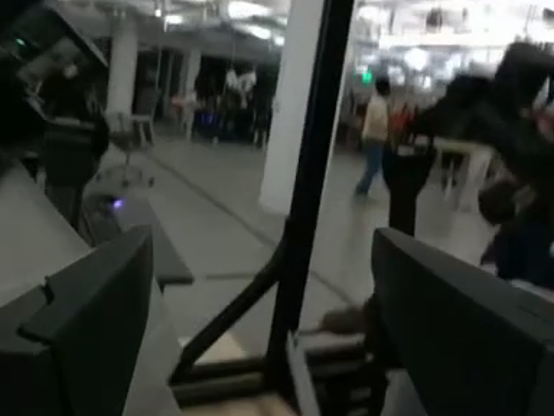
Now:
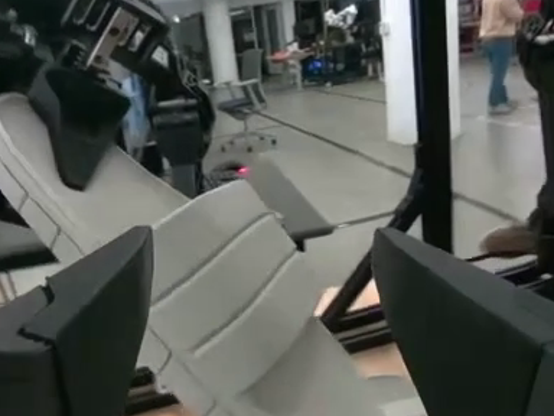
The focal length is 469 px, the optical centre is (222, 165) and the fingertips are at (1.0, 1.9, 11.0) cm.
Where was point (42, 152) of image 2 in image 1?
out of view
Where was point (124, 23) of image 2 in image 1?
[68, 52]
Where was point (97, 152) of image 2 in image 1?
[2, 167]
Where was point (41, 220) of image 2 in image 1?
out of view
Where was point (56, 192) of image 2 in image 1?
out of view
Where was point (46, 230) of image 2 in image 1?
out of view
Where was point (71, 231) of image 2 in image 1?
out of view
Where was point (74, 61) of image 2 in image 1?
[5, 68]
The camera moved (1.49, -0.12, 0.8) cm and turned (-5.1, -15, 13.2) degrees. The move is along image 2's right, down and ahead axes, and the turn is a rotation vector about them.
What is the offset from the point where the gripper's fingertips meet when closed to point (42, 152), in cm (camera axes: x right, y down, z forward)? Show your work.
Same point in image 1: out of view, so can't triangulate
Estimated depth ≈ 26.0 cm
Right of the camera = (x - centre x) * depth / focal length = (42 - 222) * 26.0 / 469 = -10.0 cm
Down from the camera = (y - centre y) * depth / focal length = (152 - 165) * 26.0 / 469 = -0.7 cm
Offset = (right, down, depth) - fingertips = (-10.0, -0.7, 26.0) - (1.0, 1.9, 11.0) = (-11.0, -2.6, 15.0) cm
Between the fingers? no
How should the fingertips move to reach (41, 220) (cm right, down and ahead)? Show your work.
Same point in image 1: out of view, so can't triangulate
Estimated depth ≈ 23.7 cm
Right of the camera = (x - centre x) * depth / focal length = (41 - 222) * 23.7 / 469 = -9.1 cm
Down from the camera = (y - centre y) * depth / focal length = (220 - 165) * 23.7 / 469 = 2.8 cm
Offset = (right, down, depth) - fingertips = (-9.1, 2.8, 23.7) - (1.0, 1.9, 11.0) = (-10.1, 0.9, 12.7) cm
Between the fingers? no
